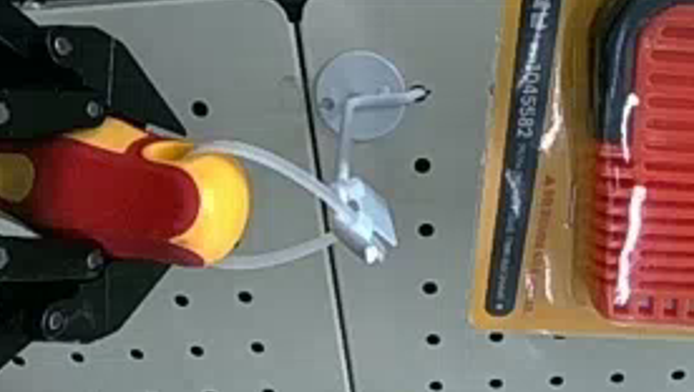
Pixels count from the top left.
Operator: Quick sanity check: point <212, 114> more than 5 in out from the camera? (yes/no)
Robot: yes
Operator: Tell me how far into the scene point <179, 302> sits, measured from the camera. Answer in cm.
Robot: The depth is 25.6 cm.
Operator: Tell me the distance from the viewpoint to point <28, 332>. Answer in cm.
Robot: 12.0 cm.
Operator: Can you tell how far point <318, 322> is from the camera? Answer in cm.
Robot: Somewhere near 25.4 cm.
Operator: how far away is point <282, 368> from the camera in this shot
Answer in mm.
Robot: Close to 268 mm.
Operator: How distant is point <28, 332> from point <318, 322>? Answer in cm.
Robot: I get 14.6 cm.
